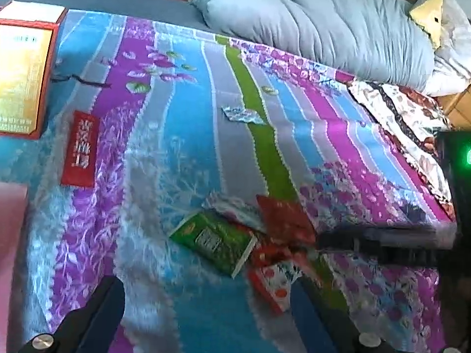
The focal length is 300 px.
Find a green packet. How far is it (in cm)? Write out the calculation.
Pixel: (214, 241)
Edges: (186, 218), (247, 259)
Apparent span = √((247 − 186)² + (259 − 218)²) = 73 px
Physical span ≈ 7.2 cm
Depth = focal length × physical span ÷ apparent span = 300 × 7.2 ÷ 73 = 29.6 cm
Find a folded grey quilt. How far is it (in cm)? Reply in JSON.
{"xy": [316, 22], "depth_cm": 83.0}
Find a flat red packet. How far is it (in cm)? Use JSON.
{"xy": [81, 149], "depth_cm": 31.4}
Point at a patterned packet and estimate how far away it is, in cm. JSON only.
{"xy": [241, 115], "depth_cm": 49.7}
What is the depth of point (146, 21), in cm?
70.1
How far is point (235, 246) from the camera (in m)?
0.291
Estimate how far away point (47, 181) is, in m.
0.270
